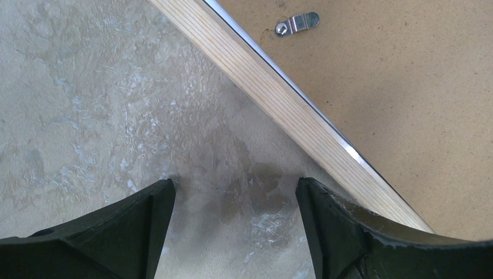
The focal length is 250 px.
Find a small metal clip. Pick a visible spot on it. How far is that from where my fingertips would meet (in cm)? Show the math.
Where the fingertips would meet: at (236, 184), depth ≈ 14.8 cm
Small metal clip: at (303, 21), depth ≈ 13.0 cm
Ahead = object depth - fingertip depth = 13.0 - 14.8 = -1.8 cm
Right of the fingertips ≈ 3.6 cm
Down from the fingertips ≈ -8.8 cm
Straight-line distance = sqrt(ahead^2 + right^2 + down^2) = sqrt((-1.8)^2 + 3.6^2 + (-8.8)^2) = 9.7 cm
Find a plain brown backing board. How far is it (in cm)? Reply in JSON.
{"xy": [389, 66], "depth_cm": 14.0}
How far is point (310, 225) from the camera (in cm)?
13.3
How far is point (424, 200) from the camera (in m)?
0.15
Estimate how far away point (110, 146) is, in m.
0.15
